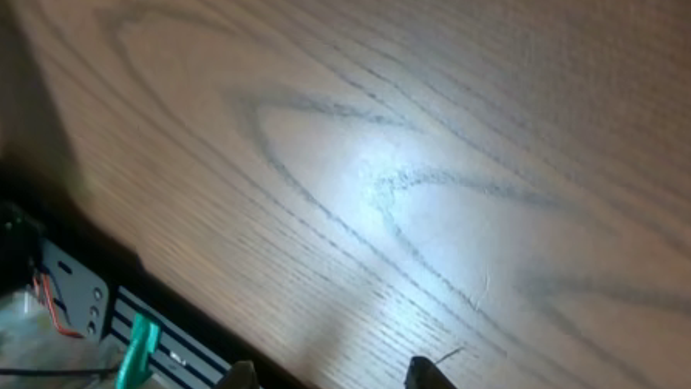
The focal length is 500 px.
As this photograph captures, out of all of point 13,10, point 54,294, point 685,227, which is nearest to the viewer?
point 685,227

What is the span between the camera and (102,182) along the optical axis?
36.9 cm

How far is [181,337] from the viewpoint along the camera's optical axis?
0.36 m

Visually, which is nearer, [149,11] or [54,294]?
[149,11]

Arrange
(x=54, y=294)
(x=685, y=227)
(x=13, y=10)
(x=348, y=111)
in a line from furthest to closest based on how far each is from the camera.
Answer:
(x=54, y=294) > (x=13, y=10) > (x=348, y=111) > (x=685, y=227)

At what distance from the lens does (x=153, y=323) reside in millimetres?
359

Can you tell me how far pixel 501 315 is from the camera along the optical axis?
0.27m

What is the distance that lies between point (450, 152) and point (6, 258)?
0.33m

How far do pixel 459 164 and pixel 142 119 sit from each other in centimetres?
21.2

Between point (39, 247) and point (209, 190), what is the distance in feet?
0.52

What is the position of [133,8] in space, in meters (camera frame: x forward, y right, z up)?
(0.311, -0.132, 0.116)

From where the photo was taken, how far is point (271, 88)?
11.39 inches

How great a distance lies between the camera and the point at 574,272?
0.824 ft

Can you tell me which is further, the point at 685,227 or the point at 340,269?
the point at 340,269

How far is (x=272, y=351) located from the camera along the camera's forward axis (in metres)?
0.35

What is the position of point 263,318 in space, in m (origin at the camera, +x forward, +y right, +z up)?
(0.344, -0.057, -0.087)

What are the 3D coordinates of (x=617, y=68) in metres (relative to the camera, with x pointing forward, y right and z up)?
(0.220, 0.116, 0.054)

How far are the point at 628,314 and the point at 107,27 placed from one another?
34.7 centimetres

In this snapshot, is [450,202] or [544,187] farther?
[450,202]

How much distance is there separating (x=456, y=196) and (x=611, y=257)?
0.256ft

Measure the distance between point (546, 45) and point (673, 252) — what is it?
0.11m

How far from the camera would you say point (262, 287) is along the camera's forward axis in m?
0.34

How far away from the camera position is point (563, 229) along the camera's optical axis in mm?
247
